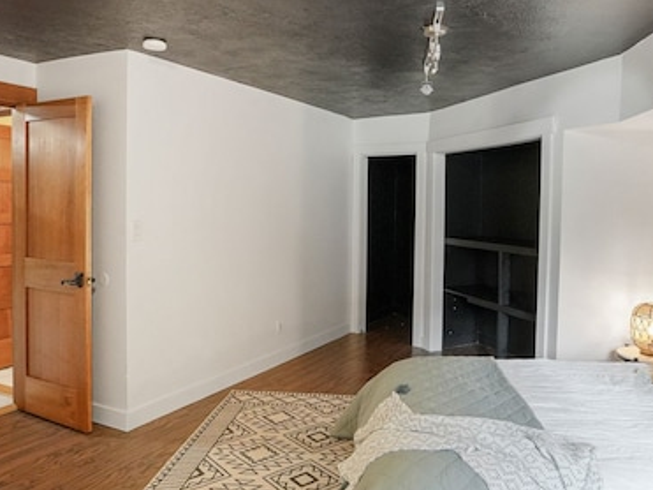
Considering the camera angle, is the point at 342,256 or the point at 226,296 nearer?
the point at 226,296

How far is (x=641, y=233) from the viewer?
130 inches

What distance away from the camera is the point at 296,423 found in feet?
11.1

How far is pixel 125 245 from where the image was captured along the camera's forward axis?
3363mm

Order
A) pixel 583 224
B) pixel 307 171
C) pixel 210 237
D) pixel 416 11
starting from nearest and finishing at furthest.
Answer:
pixel 416 11 → pixel 583 224 → pixel 210 237 → pixel 307 171

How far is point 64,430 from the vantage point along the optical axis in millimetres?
3433

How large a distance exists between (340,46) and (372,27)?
1.33 feet

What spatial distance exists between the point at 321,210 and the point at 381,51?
2.31 meters

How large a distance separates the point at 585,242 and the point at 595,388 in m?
1.21

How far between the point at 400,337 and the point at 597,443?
358 cm

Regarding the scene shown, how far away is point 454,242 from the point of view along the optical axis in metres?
4.80

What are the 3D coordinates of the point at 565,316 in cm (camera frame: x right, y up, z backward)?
(169, -50, -338)

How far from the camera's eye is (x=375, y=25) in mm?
2526

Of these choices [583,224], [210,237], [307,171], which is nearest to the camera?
[583,224]

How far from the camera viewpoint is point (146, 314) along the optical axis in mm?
3487

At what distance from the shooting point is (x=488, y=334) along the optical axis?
5120mm

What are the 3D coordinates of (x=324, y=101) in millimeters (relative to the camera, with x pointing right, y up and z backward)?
(-1, 1357, -4599)

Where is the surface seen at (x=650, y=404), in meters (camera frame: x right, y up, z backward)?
(1.55, -0.75, -2.28)

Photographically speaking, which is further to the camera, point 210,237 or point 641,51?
point 210,237

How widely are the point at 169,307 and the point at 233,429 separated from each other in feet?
3.12

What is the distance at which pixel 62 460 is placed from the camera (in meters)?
3.04

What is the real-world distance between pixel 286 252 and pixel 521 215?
2279 mm

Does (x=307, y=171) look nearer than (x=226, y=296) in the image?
No
